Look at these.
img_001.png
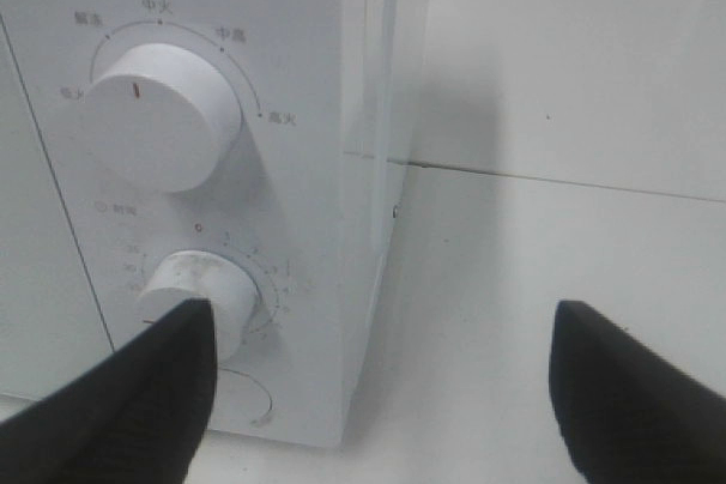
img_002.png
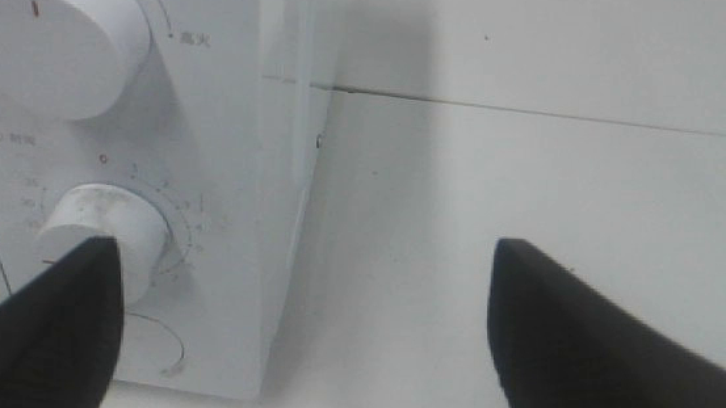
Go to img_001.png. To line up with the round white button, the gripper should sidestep left.
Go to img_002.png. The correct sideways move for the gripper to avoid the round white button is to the right.
